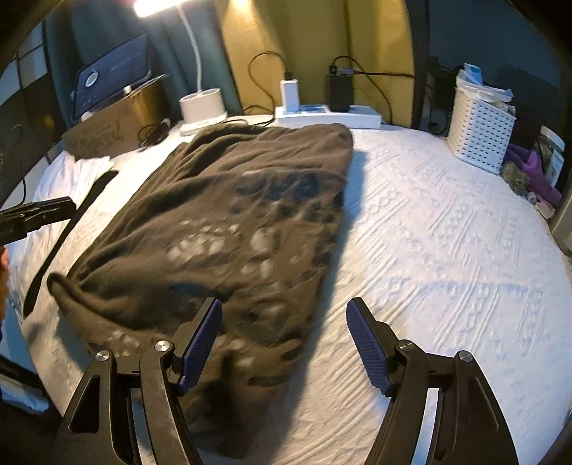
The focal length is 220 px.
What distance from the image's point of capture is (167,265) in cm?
15.6

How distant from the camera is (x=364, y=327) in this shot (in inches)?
3.40

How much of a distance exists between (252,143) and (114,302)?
244 mm

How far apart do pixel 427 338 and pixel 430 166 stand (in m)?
0.25

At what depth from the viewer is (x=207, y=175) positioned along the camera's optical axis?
209 mm

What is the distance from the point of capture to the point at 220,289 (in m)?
0.15

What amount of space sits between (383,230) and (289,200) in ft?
0.30

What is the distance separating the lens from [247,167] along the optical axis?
22.8 centimetres

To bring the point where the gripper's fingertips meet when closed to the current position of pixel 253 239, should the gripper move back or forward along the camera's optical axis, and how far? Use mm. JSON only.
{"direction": "forward", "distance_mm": 45}

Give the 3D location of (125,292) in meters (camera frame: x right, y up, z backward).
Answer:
(-0.129, -0.042, -0.142)

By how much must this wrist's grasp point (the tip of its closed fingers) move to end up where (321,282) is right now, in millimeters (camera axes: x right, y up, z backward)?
(26, 6, -25)

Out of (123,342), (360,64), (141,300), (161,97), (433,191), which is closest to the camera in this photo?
(123,342)

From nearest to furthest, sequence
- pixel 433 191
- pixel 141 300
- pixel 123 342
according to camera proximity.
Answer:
1. pixel 123 342
2. pixel 141 300
3. pixel 433 191

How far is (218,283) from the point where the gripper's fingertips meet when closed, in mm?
52

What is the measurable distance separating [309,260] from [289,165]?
10.6 cm

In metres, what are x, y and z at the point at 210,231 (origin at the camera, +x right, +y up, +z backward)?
(-0.062, 0.008, -0.178)

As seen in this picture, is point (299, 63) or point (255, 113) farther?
point (255, 113)

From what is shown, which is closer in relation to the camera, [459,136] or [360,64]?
[459,136]

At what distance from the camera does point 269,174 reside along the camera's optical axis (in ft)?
0.67

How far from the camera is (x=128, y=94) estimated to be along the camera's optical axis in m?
0.31

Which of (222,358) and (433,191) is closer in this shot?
(222,358)

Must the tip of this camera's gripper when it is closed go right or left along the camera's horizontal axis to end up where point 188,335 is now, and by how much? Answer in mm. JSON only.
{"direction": "left", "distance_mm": 40}

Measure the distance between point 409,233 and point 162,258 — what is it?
218 mm

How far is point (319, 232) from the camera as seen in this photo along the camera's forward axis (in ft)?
0.58

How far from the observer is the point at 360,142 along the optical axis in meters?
0.30

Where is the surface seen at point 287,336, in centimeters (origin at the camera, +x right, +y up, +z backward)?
(0.2, -5.9, -12.6)

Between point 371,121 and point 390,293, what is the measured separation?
325 mm
